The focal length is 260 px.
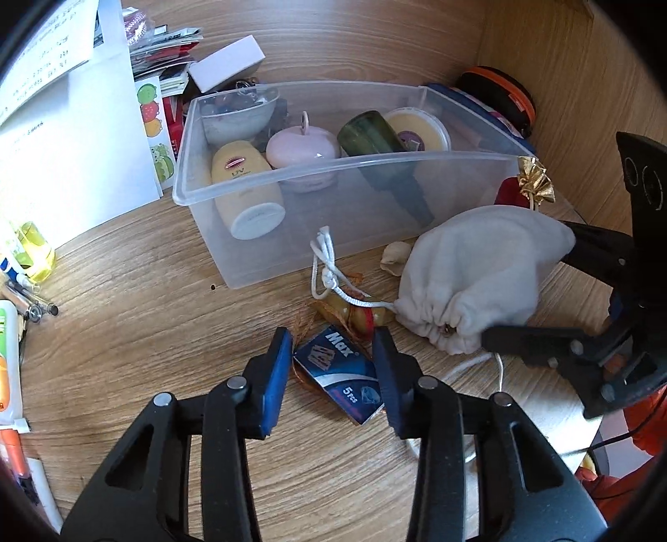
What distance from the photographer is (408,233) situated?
17.7 centimetres

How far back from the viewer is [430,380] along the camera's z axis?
0.08 metres

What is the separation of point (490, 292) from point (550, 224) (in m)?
0.06

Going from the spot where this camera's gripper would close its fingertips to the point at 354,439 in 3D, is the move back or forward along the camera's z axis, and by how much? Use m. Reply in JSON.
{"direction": "back", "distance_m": 0.029}

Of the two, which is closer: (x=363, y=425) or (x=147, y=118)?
(x=363, y=425)

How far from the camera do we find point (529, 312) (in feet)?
0.32

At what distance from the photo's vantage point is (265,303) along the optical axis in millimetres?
141

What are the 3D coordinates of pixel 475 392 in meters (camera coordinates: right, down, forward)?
(0.080, 0.070, 0.118)

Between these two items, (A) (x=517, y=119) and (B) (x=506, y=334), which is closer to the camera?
(B) (x=506, y=334)

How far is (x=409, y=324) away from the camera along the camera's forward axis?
0.14m

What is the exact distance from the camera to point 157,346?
0.12m

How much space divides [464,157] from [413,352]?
113 millimetres

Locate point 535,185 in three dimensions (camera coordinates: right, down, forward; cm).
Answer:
(14.1, -6.0, 13.2)

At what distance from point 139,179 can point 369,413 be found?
0.24 m

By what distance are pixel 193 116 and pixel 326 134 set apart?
102 millimetres

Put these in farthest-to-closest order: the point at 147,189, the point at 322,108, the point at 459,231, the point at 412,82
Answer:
the point at 412,82 > the point at 322,108 > the point at 147,189 > the point at 459,231

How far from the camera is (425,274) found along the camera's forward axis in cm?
12.6

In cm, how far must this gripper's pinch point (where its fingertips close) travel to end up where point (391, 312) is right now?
3.5

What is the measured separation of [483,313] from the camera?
3.98 inches

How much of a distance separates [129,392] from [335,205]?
153 millimetres

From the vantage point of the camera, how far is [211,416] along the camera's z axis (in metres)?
0.06

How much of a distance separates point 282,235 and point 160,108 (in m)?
0.16

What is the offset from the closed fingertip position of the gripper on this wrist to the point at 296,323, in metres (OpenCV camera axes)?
(-0.020, -0.006, 0.005)

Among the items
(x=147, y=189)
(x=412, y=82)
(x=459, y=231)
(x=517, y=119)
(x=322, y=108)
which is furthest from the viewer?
(x=412, y=82)

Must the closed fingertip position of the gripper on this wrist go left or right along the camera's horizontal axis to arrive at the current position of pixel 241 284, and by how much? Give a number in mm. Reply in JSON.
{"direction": "left", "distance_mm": 54}

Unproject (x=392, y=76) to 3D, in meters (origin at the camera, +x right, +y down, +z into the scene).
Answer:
(0.094, -0.314, 0.322)
